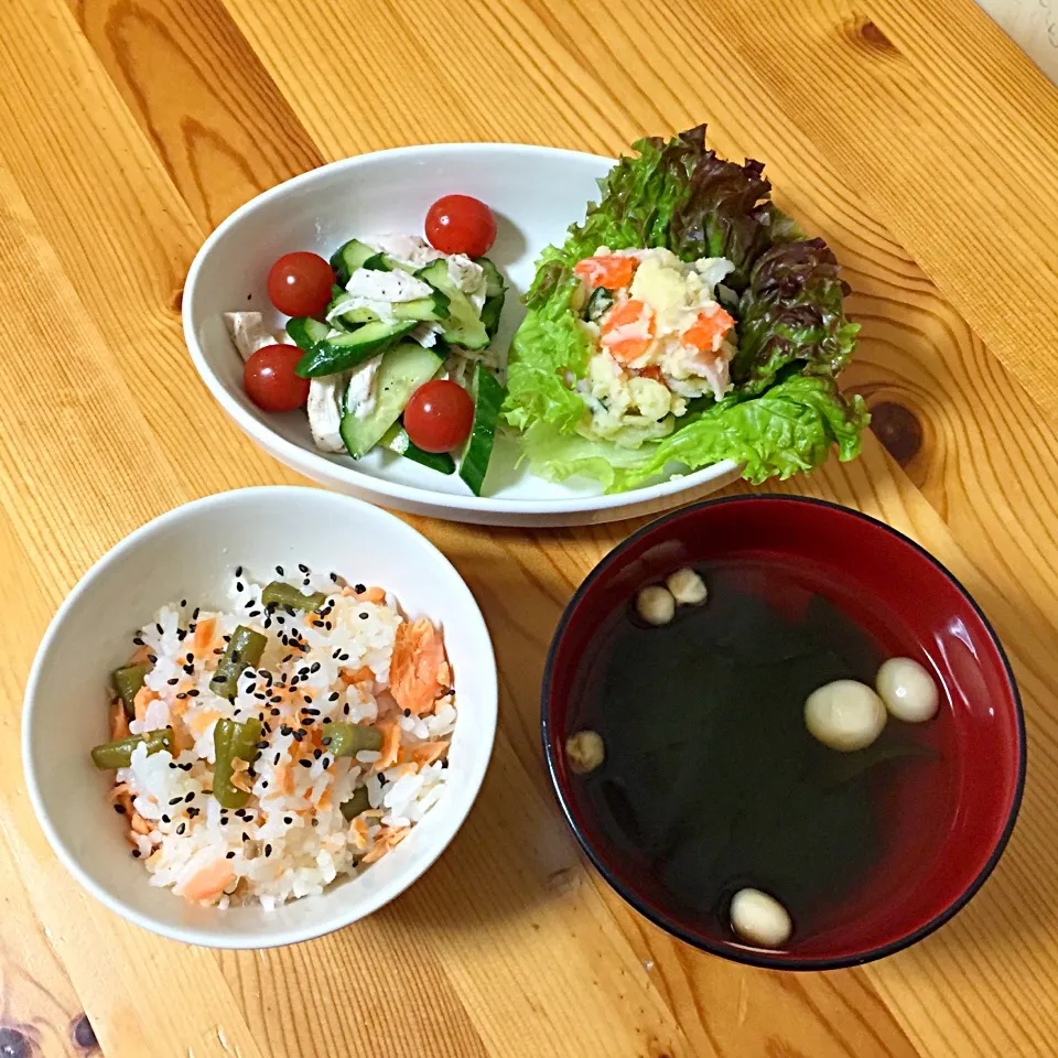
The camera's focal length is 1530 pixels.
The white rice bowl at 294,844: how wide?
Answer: Around 11.7 centimeters.
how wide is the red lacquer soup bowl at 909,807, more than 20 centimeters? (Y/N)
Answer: N.
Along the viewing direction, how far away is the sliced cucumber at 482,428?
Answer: Around 47.2 centimeters.
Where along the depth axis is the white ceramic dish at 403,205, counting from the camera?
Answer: Around 51.0 centimeters.
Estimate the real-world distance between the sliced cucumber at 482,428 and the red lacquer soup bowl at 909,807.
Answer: Around 17.2 centimeters.
